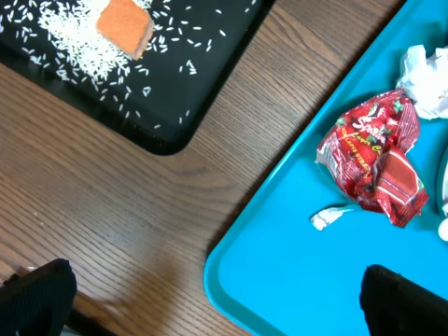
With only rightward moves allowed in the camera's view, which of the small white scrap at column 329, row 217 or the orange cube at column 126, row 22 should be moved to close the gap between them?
The orange cube.
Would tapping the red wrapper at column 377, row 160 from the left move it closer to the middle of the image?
No.
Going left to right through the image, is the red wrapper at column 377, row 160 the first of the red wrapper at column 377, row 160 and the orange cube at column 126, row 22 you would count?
No.
